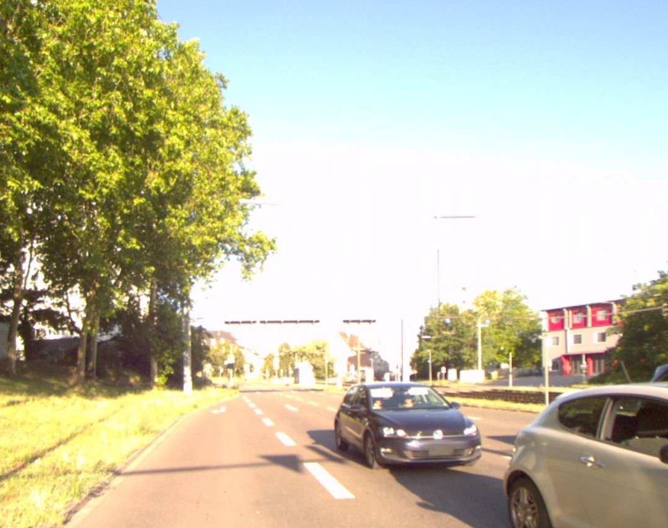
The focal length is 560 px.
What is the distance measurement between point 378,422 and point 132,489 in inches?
165

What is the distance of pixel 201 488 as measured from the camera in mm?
8090

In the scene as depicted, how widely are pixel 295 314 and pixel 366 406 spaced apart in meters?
32.5

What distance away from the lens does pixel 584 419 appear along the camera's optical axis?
4.83 meters

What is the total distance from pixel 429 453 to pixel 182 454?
19.8 ft

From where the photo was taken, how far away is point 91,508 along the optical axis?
6714mm

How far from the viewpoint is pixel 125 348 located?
56.2 metres

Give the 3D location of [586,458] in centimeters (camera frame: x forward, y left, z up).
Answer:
(447, -185, -148)

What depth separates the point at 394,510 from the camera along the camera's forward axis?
269 inches

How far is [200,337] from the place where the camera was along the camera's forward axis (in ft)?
203

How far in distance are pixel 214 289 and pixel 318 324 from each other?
14244 millimetres

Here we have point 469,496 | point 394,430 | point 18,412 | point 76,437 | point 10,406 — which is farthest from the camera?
point 10,406

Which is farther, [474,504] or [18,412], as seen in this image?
[18,412]

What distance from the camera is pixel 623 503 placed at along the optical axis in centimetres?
388

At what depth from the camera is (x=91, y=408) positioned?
20808 millimetres

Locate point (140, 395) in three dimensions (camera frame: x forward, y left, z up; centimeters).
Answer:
(3209, 1185, -776)

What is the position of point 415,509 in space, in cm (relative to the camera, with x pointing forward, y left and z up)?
(688, -100, -303)

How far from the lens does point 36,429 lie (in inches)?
520

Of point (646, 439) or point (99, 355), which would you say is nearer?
point (646, 439)

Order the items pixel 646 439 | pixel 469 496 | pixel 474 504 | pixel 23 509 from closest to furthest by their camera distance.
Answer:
pixel 646 439 < pixel 23 509 < pixel 474 504 < pixel 469 496

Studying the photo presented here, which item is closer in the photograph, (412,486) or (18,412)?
(412,486)

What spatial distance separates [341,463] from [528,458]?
5911 millimetres

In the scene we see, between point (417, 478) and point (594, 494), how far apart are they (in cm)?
518
